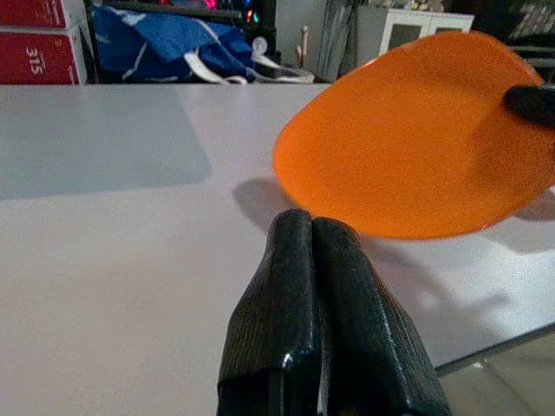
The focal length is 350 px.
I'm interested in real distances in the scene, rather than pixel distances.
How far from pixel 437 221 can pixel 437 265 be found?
0.063m

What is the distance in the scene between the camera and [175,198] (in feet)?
1.152

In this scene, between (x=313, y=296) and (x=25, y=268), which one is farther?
(x=25, y=268)

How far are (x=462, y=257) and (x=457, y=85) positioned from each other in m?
0.155

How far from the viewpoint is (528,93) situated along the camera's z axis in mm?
261

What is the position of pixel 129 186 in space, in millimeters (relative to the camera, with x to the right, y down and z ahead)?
(-157, -20, 363)

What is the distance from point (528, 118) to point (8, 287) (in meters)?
0.385

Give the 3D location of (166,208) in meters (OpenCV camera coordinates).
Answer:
(-0.109, 0.002, 0.336)

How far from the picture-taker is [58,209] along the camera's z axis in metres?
0.316

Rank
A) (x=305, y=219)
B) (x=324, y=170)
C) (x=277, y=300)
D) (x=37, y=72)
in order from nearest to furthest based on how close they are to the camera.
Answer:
(x=277, y=300) → (x=305, y=219) → (x=324, y=170) → (x=37, y=72)

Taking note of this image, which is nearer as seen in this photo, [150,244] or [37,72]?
[150,244]

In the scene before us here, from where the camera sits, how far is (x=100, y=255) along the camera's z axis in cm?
26.8

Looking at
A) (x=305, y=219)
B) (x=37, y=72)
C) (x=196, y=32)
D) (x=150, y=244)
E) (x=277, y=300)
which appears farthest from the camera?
(x=196, y=32)

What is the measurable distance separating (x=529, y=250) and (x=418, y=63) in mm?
210

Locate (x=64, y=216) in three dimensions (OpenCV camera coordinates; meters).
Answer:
(-0.191, 0.009, 0.308)

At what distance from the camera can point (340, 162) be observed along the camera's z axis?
0.328m

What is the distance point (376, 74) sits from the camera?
373 millimetres

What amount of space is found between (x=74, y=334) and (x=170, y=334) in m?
0.056

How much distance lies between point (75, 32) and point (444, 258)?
2.539 feet

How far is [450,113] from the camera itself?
12.08 inches

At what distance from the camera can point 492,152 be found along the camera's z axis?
0.268 meters

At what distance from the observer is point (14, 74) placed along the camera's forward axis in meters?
0.639

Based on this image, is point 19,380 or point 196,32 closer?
point 19,380
